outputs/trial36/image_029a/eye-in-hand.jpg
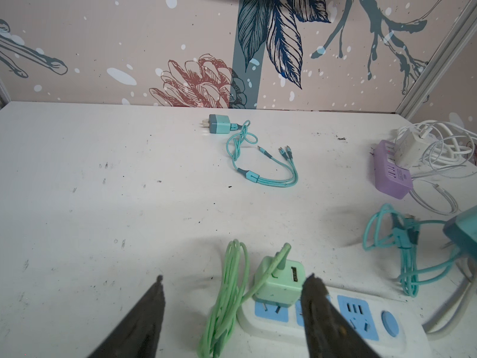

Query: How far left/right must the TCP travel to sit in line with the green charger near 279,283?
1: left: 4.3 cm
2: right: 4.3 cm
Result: 2
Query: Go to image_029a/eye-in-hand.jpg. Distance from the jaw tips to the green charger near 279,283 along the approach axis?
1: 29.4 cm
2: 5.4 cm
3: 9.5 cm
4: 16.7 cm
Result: 2
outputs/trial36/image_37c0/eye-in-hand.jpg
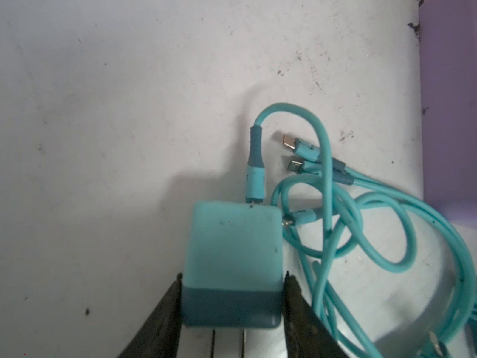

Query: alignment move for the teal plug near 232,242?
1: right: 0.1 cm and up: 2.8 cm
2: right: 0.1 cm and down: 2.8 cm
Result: 1
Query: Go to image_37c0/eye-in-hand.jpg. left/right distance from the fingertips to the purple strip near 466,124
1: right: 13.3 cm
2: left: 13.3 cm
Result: 1
